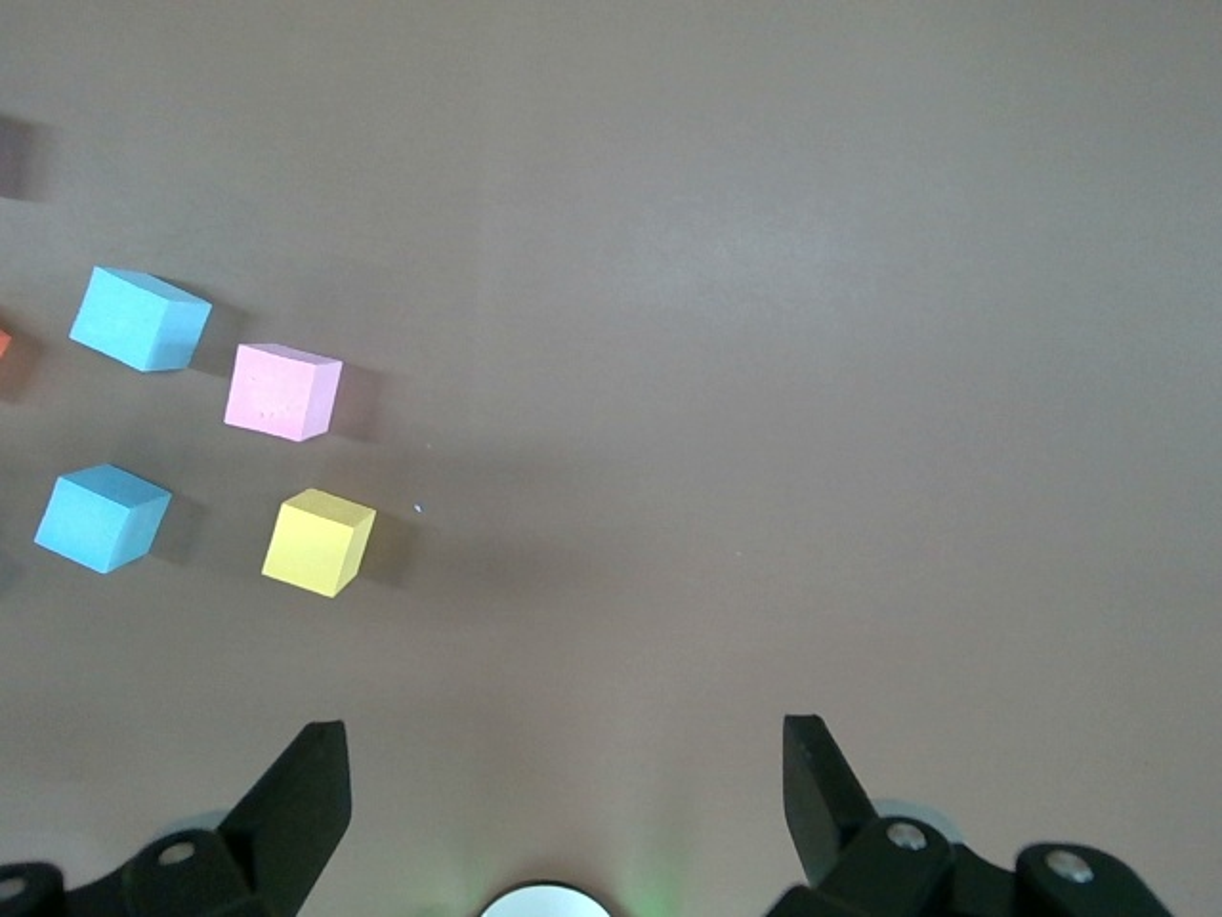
Operator: I'm about to grab the pink block seen at x=281, y=390. How wide is it in mm? No need to be exact. Number only.
Robot: 78
Operator: What depth would a depth sensor at the camera report for the light blue block seen at x=104, y=514 in mm? No need to be exact. Number only.
Robot: 577
